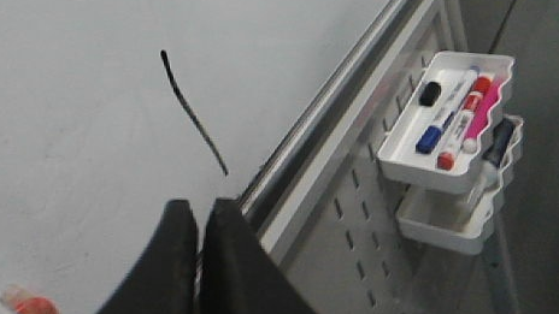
Estimate how far from the lens the white tray at (401,164) is. Measure in centimetres. Digits only. -> 57
gripper aperture needed for the white tray at (401,164)? Measure in centimetres. Digits only. -> 9
